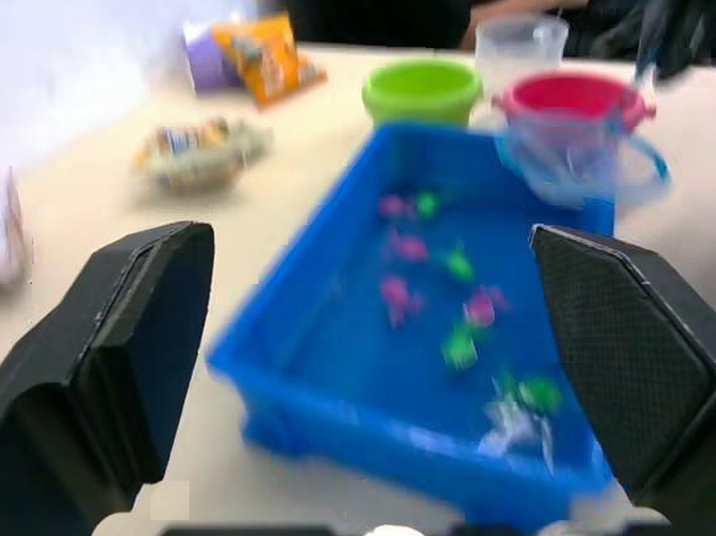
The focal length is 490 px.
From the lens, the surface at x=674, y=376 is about six centimetres away.
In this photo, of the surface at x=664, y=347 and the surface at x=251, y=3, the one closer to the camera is the surface at x=664, y=347.
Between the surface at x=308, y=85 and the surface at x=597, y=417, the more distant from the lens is the surface at x=308, y=85.
